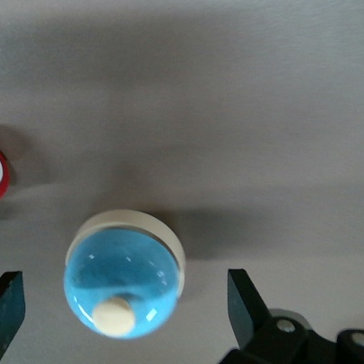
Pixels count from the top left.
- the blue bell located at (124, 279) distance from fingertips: 5 millimeters
